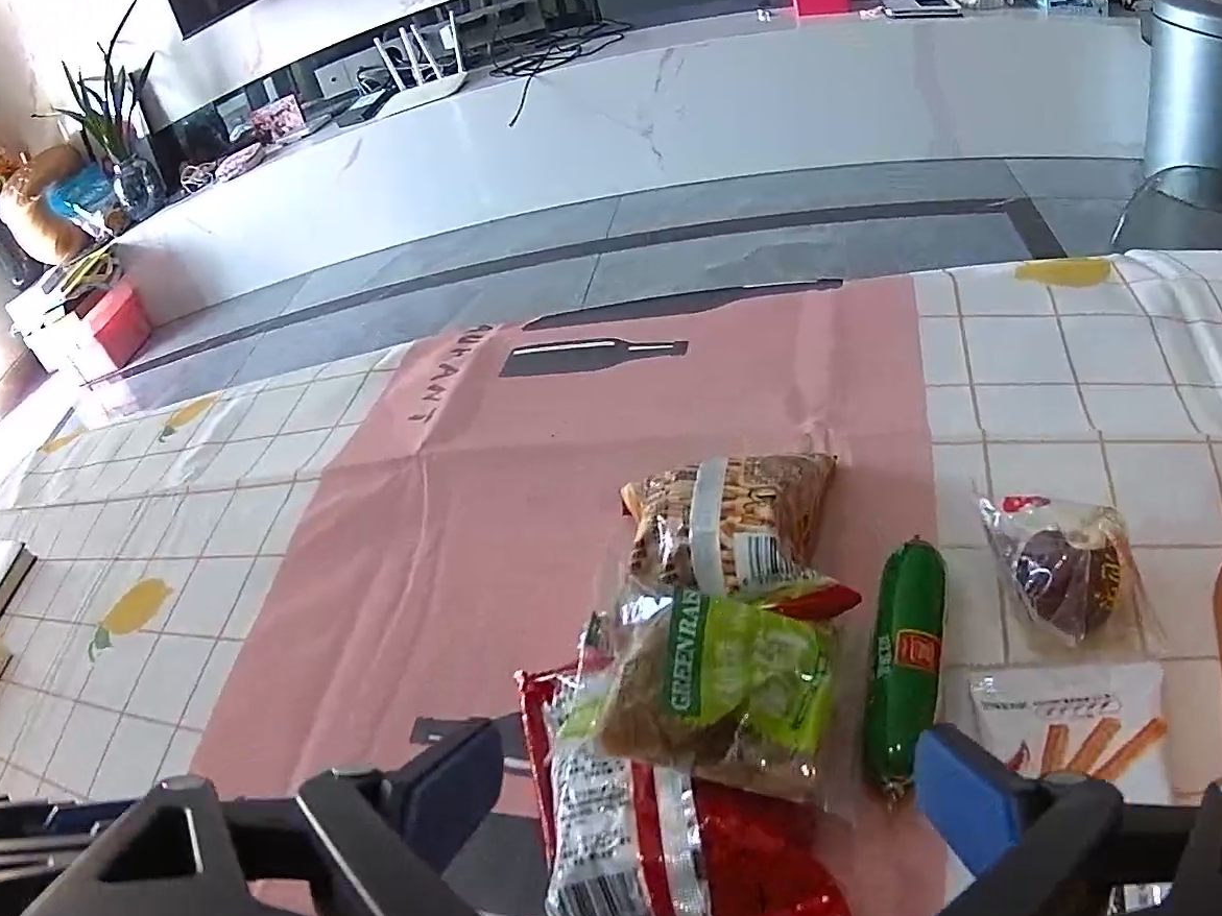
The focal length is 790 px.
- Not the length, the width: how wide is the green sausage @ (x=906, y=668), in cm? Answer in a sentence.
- The true width of the green sausage @ (x=906, y=668) is 2.2 cm.
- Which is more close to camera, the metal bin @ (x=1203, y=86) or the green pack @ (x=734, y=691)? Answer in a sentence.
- Between the metal bin @ (x=1203, y=86) and the green pack @ (x=734, y=691), the one that comes first in depth is the green pack.
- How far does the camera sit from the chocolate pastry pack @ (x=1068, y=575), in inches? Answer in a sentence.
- Along the camera's viewing axis, the chocolate pastry pack @ (x=1068, y=575) is 9.0 in out.
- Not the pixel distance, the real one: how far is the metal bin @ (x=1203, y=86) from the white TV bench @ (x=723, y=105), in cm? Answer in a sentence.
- The white TV bench @ (x=723, y=105) lies at a distance from the metal bin @ (x=1203, y=86) of about 93.9 cm.
